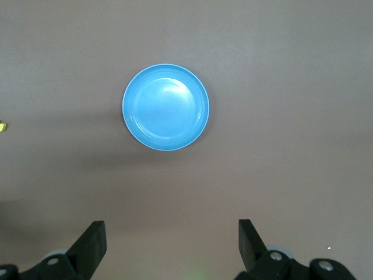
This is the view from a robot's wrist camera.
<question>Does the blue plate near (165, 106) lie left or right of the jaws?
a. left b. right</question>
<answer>a</answer>
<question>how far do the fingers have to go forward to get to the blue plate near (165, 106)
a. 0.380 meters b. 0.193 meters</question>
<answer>a</answer>
